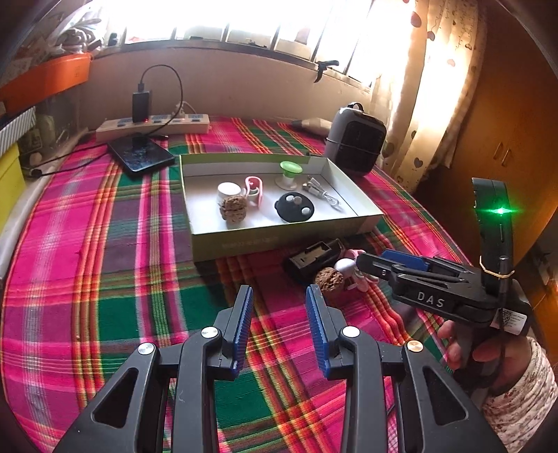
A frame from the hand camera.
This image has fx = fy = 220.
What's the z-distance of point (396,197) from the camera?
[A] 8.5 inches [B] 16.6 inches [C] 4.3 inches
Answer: B
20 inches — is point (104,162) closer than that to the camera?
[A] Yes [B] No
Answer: A
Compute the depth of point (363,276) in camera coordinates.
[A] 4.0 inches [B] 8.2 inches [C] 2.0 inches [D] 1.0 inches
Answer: B
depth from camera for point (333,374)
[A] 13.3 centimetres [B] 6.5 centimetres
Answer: B
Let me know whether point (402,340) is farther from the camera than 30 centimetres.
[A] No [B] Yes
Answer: A
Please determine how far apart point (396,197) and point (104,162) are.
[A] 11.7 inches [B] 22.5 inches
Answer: B
